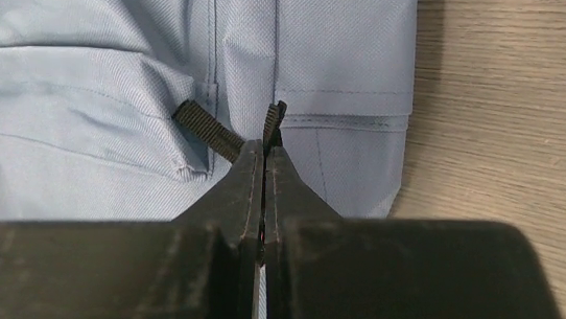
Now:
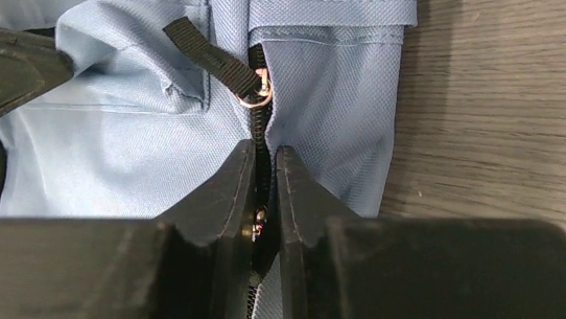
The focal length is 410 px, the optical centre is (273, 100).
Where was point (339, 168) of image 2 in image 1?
hidden
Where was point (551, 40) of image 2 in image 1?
out of view
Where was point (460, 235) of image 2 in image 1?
on the gripper
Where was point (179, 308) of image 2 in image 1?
on the gripper
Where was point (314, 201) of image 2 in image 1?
on the gripper
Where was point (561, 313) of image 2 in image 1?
on the gripper
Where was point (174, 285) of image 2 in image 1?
on the gripper
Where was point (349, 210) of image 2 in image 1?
on the gripper
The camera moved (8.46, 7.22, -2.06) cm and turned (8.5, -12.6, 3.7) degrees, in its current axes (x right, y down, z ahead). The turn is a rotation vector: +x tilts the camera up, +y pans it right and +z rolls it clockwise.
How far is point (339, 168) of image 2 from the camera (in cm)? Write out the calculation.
Same point in image 1: hidden, so can't triangulate
Depth: about 15.1 cm
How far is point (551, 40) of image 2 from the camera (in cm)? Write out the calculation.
Same point in image 1: out of view, so can't triangulate
Depth: about 14.0 cm
